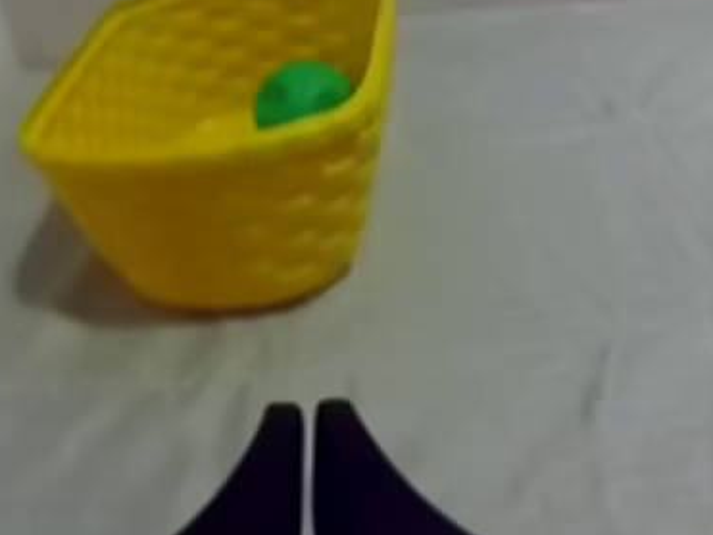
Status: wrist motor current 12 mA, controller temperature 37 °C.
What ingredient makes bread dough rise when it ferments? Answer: Yeast
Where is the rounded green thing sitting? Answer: Inside the yellow basket
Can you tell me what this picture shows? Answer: A blurry view of a yellow basket holding a rounded green object on a pale, creased surface, with two dark gripper fingers at the bottom.
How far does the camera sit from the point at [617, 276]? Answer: 392mm
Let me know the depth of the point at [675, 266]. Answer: 392mm
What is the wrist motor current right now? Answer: The wrist motor current is 12 mA.
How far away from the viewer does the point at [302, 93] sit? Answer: 466mm
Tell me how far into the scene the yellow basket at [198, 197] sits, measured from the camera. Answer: 338mm
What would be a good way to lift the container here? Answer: Grip it by its thin rim and keep it level so nothing rolls out.
